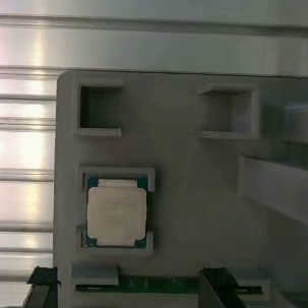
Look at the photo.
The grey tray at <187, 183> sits 12.5 in from the camera.
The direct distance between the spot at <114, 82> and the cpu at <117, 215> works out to 3.8 in.
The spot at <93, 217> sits 11.5 in from the camera.
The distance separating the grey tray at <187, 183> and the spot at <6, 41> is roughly 7.0 in.
